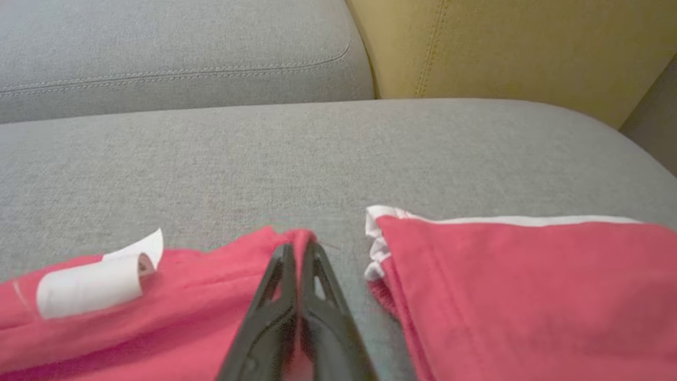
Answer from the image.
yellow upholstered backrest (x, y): (521, 6)
